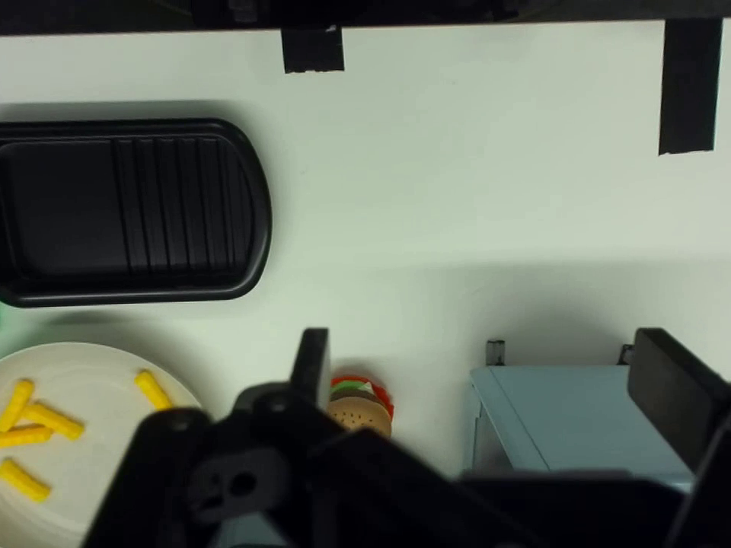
<question>How far back from the lens is the cream plate at (82, 472)? Report lengths in millimeters.</question>
<answer>553 millimetres</answer>
<question>Tell which is farther away: the spot at pixel (234, 480) or the spot at pixel (620, 313).</question>
<answer>the spot at pixel (620, 313)</answer>
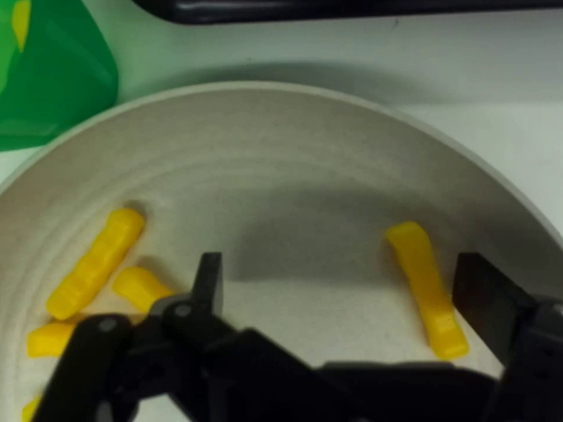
<question>How far back from the lens is the whitish plate at (251, 97)? Report lengths in millimeters.</question>
<answer>144 millimetres</answer>
<question>Tell which is farther away: the spot at pixel (401, 223) or the green cup at (69, 82).</question>
<answer>the spot at pixel (401, 223)</answer>
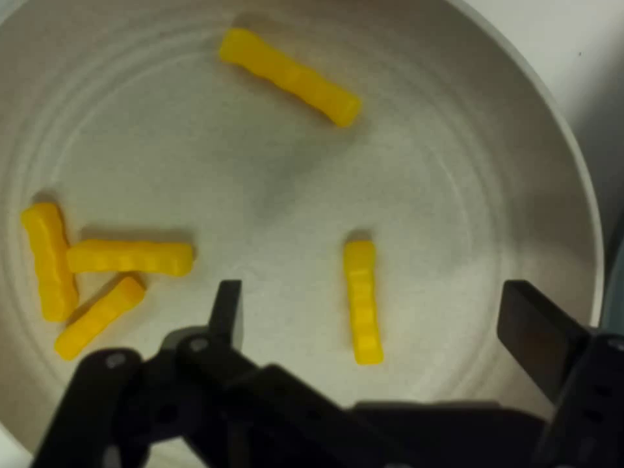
<question>How far back from the lens is the pale round plate at (151, 137)? Report lengths in millimeters.</question>
<answer>187 millimetres</answer>
<question>Tell which is farther away: the spot at pixel (12, 306) or the spot at pixel (420, 53).</question>
<answer>the spot at pixel (12, 306)</answer>
